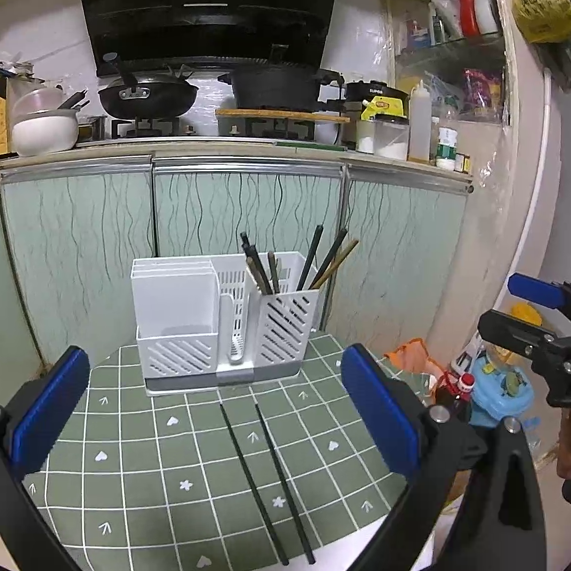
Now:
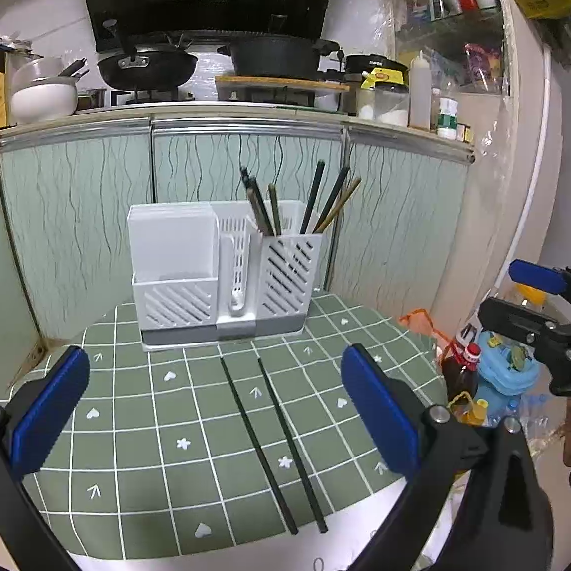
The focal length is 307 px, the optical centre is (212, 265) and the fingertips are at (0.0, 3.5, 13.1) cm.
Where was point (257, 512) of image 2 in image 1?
[253, 545]
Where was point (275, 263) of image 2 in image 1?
[273, 317]
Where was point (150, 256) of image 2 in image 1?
[153, 311]
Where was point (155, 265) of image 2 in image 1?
[158, 318]
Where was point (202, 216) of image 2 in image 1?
[203, 274]
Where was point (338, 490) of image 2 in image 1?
[326, 526]
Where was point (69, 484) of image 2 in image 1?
[82, 521]
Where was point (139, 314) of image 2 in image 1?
[142, 361]
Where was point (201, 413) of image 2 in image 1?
[202, 457]
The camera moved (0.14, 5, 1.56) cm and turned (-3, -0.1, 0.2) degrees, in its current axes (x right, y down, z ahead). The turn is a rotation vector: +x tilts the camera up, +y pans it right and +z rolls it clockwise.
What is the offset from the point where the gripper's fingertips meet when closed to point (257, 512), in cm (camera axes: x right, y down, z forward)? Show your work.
In image 1: (253, 545)
Lens distortion: too large to triangulate
Estimated depth ≈ 21.2 cm
Right of the camera ≈ 4.1 cm
Down from the camera ≈ 22.7 cm
From the fingertips = (right, down, depth) − fingertips = (4.1, 22.7, 21.2) − (0.0, 3.5, 13.1) = (4.1, 19.2, 8.1) cm
Would closing now pinch that exact spot? no
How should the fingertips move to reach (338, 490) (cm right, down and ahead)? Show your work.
In image 1: (326, 526)
Lens distortion: too large to triangulate
Estimated depth ≈ 22.4 cm
Right of the camera ≈ 12.4 cm
Down from the camera ≈ 22.3 cm
From the fingertips = (right, down, depth) − fingertips = (12.4, 22.3, 22.4) − (0.0, 3.5, 13.1) = (12.4, 18.8, 9.3) cm
Would closing now pinch that exact spot? no
